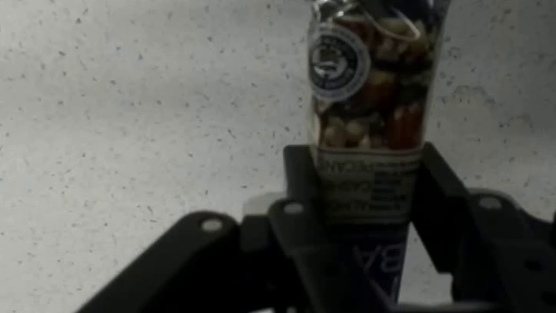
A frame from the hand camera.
- Distance of the granola bar at <376, 72> from the lens in inches? Round it. Spell it out.
- Five inches.
- Distance of the spot at pixel <146, 24> from the lens in inches? Round it. Spell it out.
- Ten inches.
- Distance of the spot at pixel <141, 261> from the lens in inches? Round it. Spell it out.
- Four inches.
- Distance of the spot at pixel <91, 143> from the lens in inches? Round it. Spell it out.
- Twelve inches.
- Distance of the spot at pixel <71, 144> from the lens in inches? Round it. Spell it out.
- Twelve inches.
- Distance of the spot at pixel <63, 18> from the lens in inches? Round it. Spell it out.
- Ten inches.
